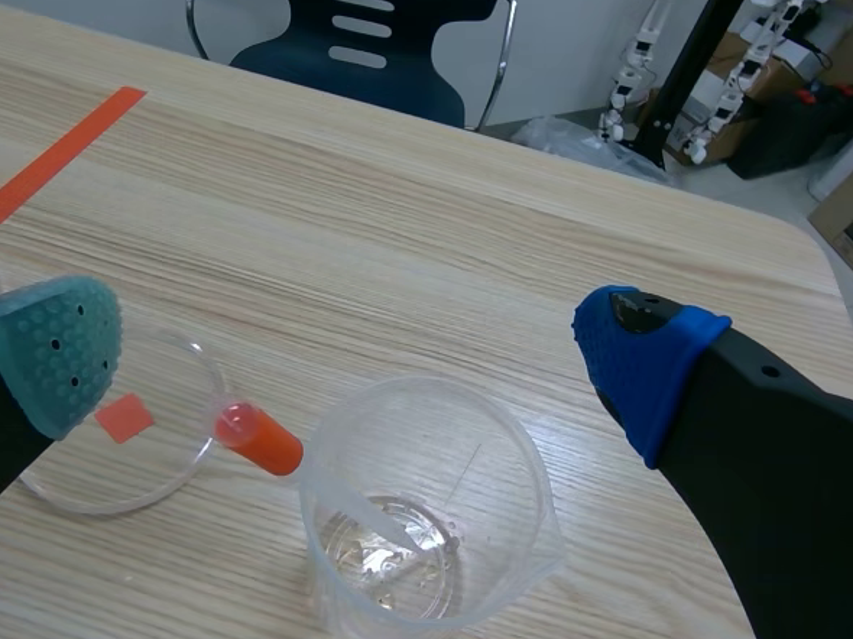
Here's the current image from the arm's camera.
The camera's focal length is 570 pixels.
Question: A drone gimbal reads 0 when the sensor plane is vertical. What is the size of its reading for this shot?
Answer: About 52 degrees.

